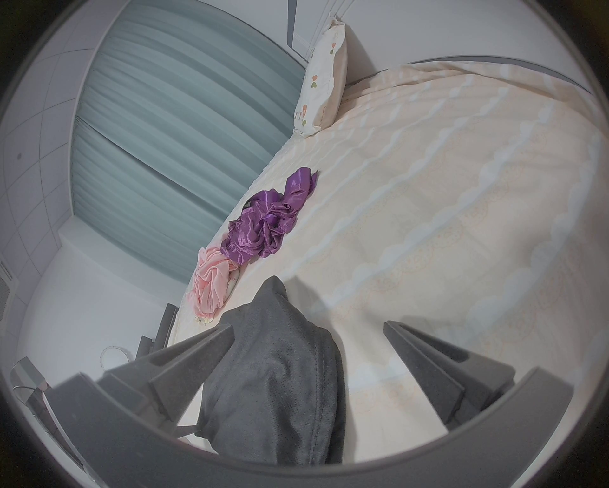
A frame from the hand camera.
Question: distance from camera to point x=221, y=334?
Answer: 7.9cm

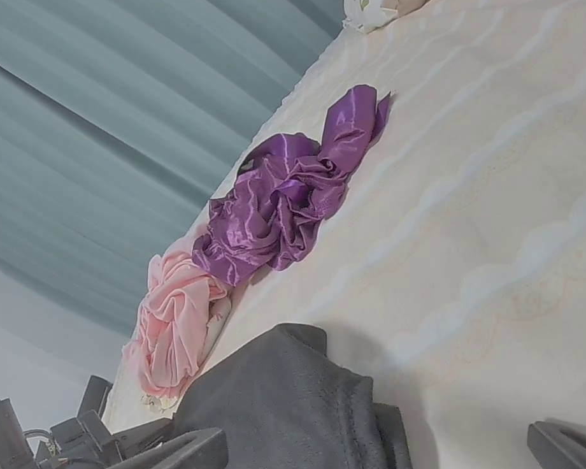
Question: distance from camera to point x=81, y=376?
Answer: 247.8cm

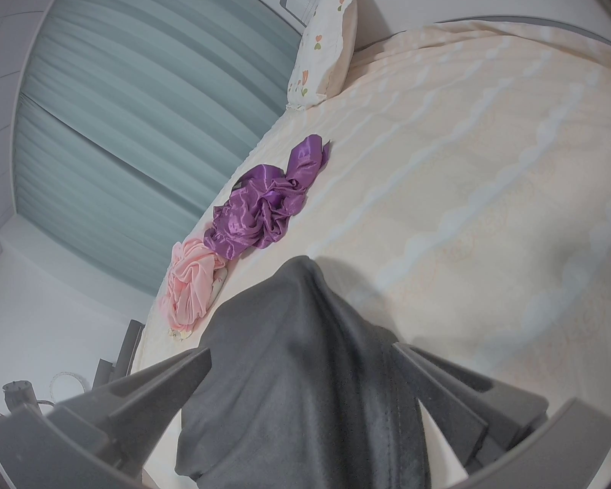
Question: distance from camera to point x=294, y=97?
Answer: 74.1cm

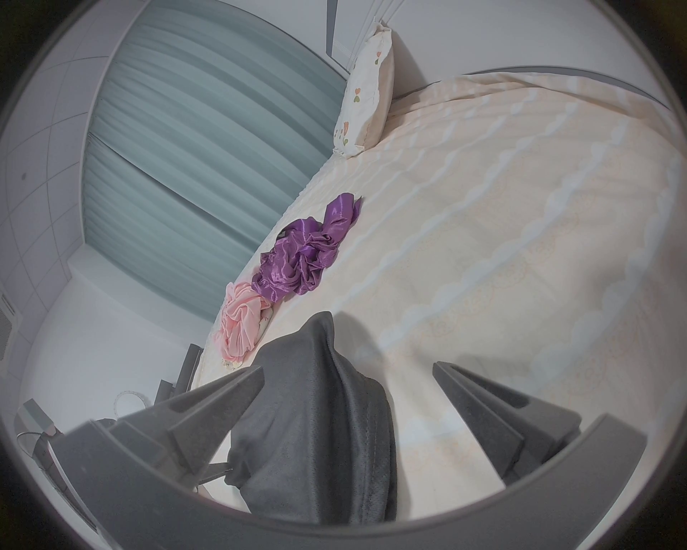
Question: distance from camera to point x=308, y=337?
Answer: 16.0cm

